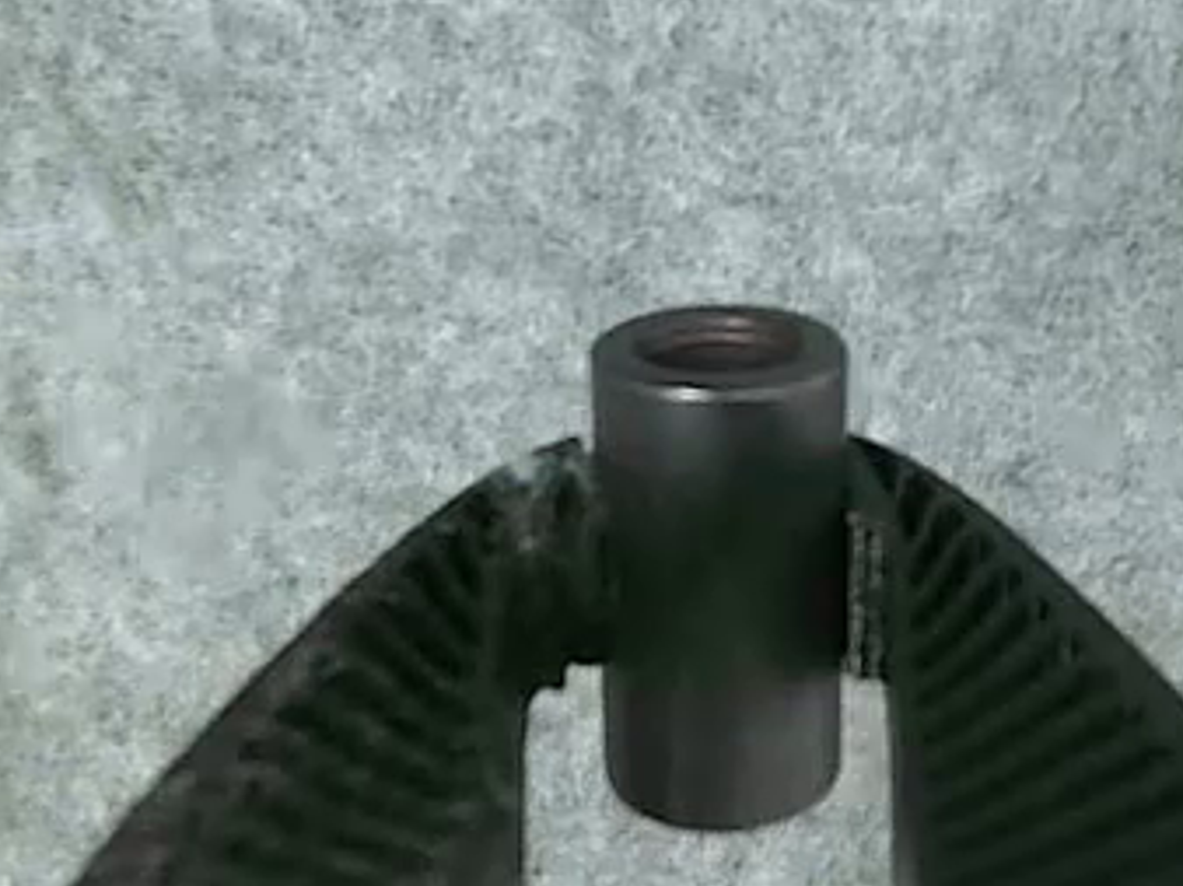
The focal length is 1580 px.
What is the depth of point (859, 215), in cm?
21.2
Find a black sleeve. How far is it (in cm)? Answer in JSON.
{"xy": [719, 562], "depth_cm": 12.4}
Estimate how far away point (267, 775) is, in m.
0.092
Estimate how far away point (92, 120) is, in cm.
19.6
